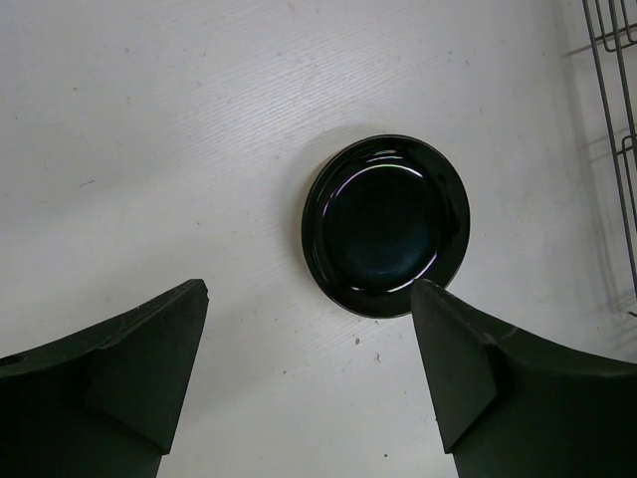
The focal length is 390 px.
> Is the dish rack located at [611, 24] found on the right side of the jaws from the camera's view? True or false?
True.
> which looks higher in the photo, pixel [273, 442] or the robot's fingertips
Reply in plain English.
The robot's fingertips are higher in the photo.
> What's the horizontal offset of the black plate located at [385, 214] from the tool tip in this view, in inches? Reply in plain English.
The lateral offset of the black plate located at [385, 214] from the gripper fingertips is 2.4 in to the right.
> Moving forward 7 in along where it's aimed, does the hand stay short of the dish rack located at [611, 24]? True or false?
True.
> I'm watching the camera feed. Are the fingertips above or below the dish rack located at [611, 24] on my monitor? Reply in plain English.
The fingertips appear below the dish rack located at [611, 24] in the 2D image.
